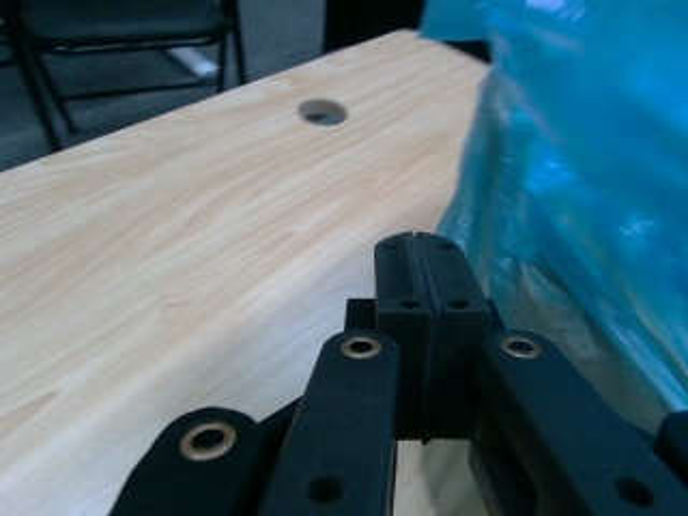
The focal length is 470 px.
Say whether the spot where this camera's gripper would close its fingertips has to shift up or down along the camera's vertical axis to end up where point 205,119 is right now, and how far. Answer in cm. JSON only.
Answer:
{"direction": "up", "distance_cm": 13.7}

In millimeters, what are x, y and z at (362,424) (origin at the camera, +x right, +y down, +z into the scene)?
(2, 20, 57)

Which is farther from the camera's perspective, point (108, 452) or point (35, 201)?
point (35, 201)

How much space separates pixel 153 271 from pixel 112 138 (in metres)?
0.160

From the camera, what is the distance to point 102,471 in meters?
0.233

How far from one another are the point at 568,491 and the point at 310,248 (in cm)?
30.4

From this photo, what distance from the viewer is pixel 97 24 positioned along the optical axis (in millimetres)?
920

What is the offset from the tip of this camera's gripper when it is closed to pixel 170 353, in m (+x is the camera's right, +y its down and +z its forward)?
(-0.117, 0.048, 0.166)

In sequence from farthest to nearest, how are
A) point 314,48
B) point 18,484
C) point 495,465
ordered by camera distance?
point 314,48
point 18,484
point 495,465

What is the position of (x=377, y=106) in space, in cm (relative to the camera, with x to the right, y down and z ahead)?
(3.5, -16.0, 49.0)

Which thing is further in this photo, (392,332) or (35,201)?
(35,201)

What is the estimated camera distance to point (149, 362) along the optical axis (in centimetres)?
27.4

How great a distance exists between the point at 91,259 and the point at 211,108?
0.667 feet

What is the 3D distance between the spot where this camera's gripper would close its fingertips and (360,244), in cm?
24.1

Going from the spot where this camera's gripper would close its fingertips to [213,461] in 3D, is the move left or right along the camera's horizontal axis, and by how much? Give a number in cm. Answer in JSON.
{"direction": "left", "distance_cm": 3.1}

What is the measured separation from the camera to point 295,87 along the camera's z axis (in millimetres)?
500

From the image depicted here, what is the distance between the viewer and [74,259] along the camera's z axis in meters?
0.318

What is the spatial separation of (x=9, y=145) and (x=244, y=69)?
73.0 centimetres

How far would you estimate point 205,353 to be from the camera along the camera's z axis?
0.281 m

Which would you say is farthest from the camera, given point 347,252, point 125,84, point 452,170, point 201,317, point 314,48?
point 314,48

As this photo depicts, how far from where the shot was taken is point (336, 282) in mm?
326

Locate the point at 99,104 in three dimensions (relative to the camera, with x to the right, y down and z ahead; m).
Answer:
(-0.744, -0.470, 1.461)

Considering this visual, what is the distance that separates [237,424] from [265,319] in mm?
245

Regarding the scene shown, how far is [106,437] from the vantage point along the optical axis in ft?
0.801

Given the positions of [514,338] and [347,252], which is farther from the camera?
[347,252]

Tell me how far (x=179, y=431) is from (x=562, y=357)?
55 millimetres

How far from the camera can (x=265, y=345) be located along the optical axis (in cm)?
28.9
